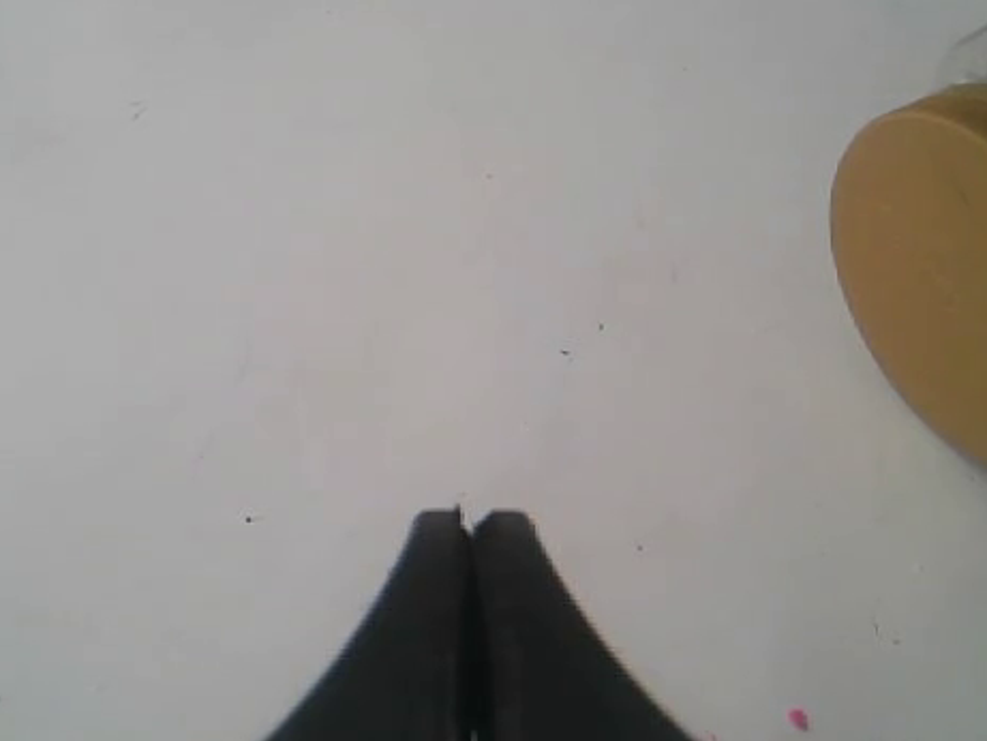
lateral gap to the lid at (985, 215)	4.3 in to the right
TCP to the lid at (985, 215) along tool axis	4.6 in
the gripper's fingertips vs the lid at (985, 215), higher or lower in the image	lower
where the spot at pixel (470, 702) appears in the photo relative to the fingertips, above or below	below
